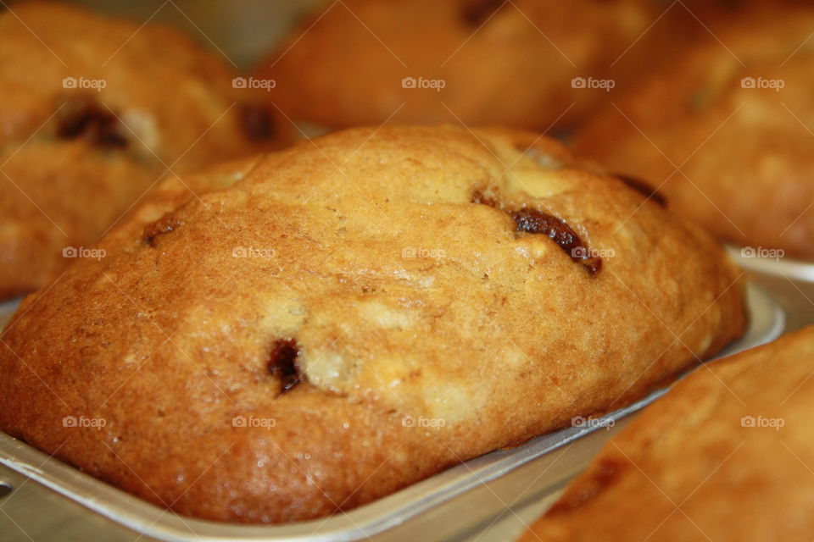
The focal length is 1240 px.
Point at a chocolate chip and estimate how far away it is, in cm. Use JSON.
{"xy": [558, 236], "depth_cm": 13.5}
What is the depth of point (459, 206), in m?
0.134
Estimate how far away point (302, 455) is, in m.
0.120
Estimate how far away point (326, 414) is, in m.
0.122
